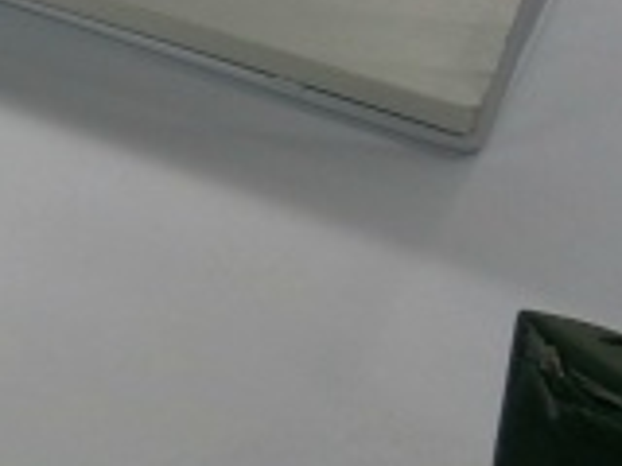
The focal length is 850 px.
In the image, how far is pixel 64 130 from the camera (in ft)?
0.832

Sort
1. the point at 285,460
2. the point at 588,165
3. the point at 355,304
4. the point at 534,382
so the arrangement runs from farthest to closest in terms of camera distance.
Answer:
the point at 588,165 → the point at 355,304 → the point at 285,460 → the point at 534,382

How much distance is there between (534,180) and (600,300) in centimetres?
4.3

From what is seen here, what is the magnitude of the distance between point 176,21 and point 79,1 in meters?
0.037

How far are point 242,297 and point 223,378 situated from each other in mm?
25

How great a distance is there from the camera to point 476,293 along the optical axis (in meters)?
0.229

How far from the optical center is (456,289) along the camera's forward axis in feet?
0.753

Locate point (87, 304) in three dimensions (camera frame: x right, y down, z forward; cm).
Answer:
(-5.7, 1.8, 21.1)

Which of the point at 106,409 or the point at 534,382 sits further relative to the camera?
the point at 106,409

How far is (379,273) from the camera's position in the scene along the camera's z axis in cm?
23.0

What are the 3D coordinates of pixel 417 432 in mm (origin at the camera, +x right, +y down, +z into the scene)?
(23, 46, 199)

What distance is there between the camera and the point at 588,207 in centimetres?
25.5

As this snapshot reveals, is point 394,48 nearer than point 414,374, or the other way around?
point 414,374

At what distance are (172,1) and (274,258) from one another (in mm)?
101

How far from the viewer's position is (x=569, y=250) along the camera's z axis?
243mm

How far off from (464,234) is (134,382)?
0.326ft

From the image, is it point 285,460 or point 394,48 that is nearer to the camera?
point 285,460

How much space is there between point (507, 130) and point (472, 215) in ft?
0.125

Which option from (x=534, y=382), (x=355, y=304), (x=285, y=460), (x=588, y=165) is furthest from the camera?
(x=588, y=165)

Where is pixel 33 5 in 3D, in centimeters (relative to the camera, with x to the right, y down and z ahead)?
(-9.6, -7.9, 28.7)

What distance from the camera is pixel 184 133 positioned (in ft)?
0.845

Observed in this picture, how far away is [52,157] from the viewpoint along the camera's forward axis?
0.245 m

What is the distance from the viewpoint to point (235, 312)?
0.215m
